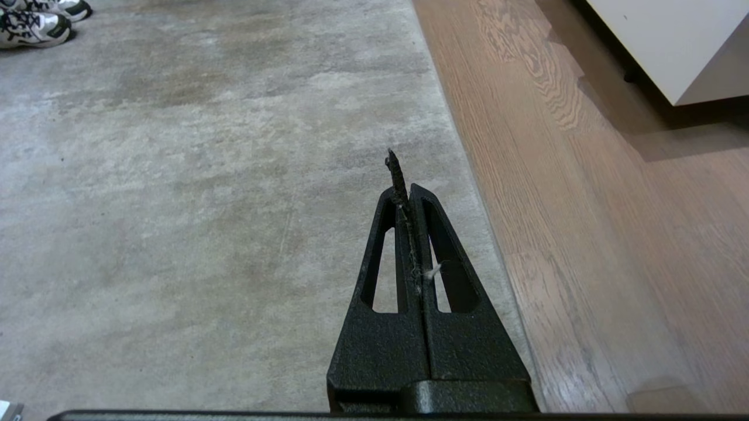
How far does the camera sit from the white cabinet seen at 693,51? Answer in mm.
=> 791
